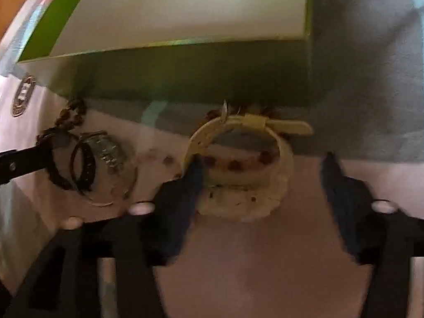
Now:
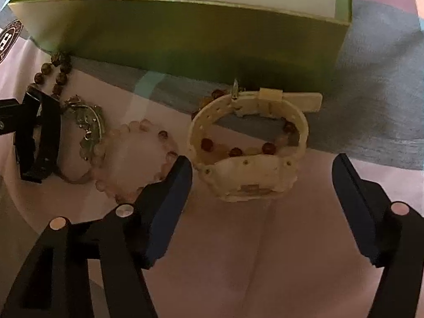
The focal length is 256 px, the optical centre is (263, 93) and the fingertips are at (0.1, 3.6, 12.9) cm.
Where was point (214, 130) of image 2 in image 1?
[213, 148]
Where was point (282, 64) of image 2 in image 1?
[265, 79]
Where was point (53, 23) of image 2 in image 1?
[61, 73]
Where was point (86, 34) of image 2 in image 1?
[91, 79]
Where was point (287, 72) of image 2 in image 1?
[272, 86]
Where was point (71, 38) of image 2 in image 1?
[80, 83]
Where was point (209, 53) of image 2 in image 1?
[196, 80]
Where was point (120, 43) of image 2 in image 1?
[121, 82]
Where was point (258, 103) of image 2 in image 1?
[244, 127]
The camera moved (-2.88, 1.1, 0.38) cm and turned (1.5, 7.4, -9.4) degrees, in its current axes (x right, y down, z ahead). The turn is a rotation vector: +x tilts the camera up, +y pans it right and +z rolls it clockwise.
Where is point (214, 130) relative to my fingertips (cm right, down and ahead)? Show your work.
Match in image 1: (213, 148)
Lens distortion: small
Corrected for the turn = (213, 148) rotated by (-1.5, -7.4, 9.4) degrees = (168, 145)
Disparity in x = 168 − 214 = -46 px
Pixels from centre = 168 − 263 = -95 px
Depth = (focal length × move right − pixels from centre × move ahead) ÷ disparity = (256 × (-2.88) − (-95) × 0.38) ÷ (-46) = (-737.28 − (-36.1)) ÷ (-46) = -701.18 ÷ (-46) = 15.2 cm
Right of the camera = (x − centre x) × depth ÷ focal length = (214 − 263) × 15.2 ÷ 256 = -2.9 cm
Down from the camera = (y − centre y) × depth ÷ focal length = (130 − 93) × 15.2 ÷ 256 = 2.2 cm
From the fingertips = (right, down, depth) − fingertips = (-2.9, 2.2, 15.2) − (0.1, 3.6, 12.9) = (-3.0, -1.4, 2.3) cm
If I closed now, would that point be between the fingertips? no
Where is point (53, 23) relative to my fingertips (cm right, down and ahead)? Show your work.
Match in image 1: (61, 73)
Lens distortion: large, but it mostly cancels out here
Corrected for the turn = (61, 73) rotated by (-1.5, -7.4, 9.4) degrees = (8, 38)
Disparity in x = 8 − 53 = -45 px
Pixels from centre = 8 − 263 = -255 px
Depth = (focal length × move right − pixels from centre × move ahead) ÷ disparity = (256 × (-2.88) − (-255) × 0.38) ÷ (-45) = (-737.28 − (-96.9)) ÷ (-45) = -640.38 ÷ (-45) = 14.2 cm
Right of the camera ≈ -16.3 cm
Down from the camera ≈ -5.5 cm
From the fingertips = (right, down, depth) − fingertips = (-16.3, -5.5, 14.2) − (0.1, 3.6, 12.9) = (-16.4, -9.1, 1.3) cm
If I closed now, would that point be between the fingertips? no
